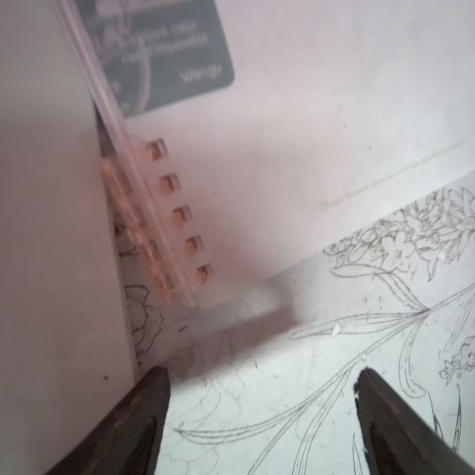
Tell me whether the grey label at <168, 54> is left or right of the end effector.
left

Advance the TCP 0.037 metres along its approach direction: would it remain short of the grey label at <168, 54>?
nope

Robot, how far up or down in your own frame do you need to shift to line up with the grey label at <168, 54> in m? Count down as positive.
-0.096

